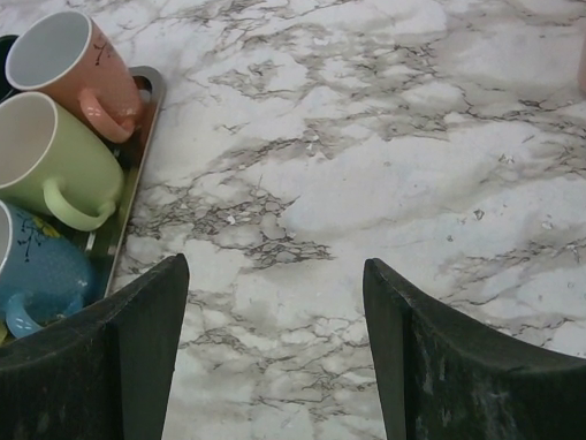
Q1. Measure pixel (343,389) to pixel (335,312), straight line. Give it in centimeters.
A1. Roughly 5.0 centimeters

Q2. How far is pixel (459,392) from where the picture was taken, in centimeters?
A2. Roughly 6.5 centimeters

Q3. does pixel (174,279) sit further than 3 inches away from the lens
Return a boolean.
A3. True

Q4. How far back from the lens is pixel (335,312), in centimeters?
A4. Roughly 31.3 centimeters

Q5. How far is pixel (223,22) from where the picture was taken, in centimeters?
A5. Roughly 45.4 centimeters

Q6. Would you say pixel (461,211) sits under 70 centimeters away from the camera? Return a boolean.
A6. True

